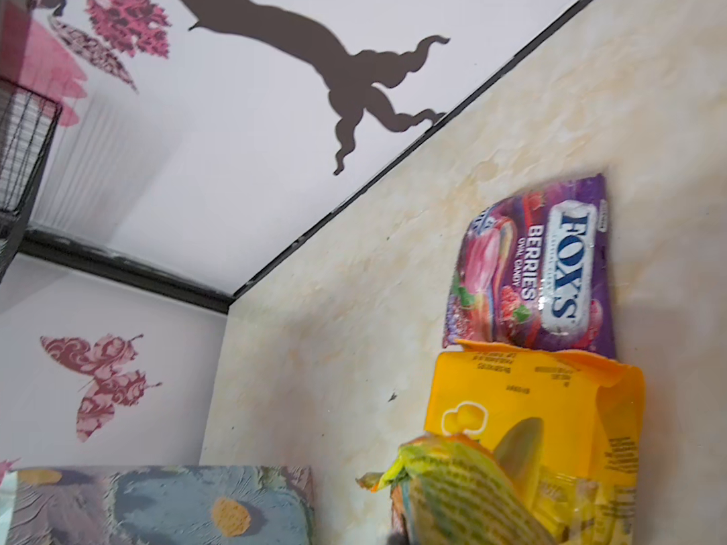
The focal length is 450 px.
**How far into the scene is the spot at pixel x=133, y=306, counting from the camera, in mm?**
946 mm.

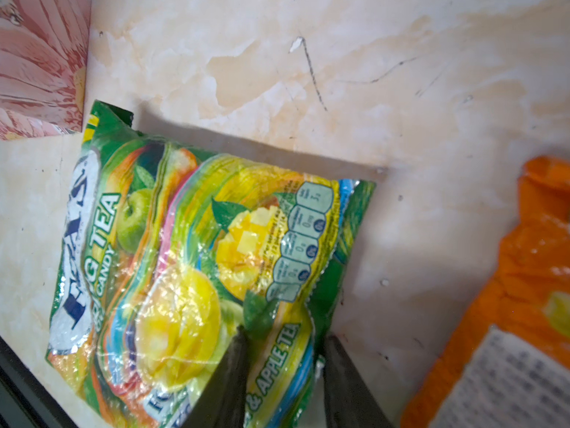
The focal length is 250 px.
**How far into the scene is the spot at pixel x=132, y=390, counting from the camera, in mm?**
98 mm.

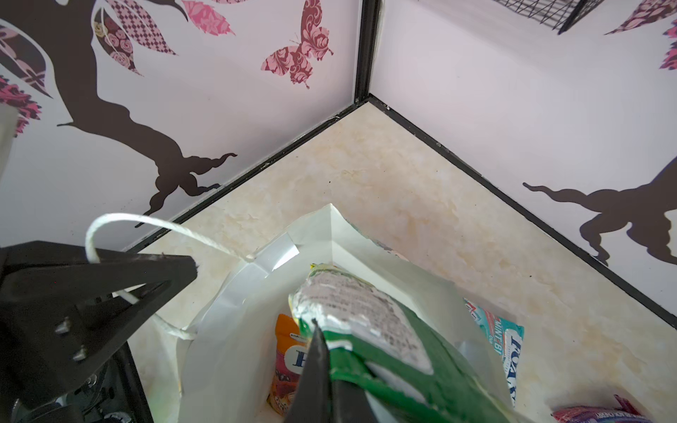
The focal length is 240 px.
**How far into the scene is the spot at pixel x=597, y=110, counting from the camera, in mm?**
366 mm.

